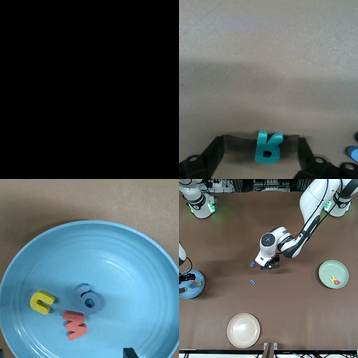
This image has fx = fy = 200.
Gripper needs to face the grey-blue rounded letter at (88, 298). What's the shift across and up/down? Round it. 0.02 m to the right, 0.03 m up
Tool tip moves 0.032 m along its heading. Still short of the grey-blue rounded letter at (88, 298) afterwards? Yes
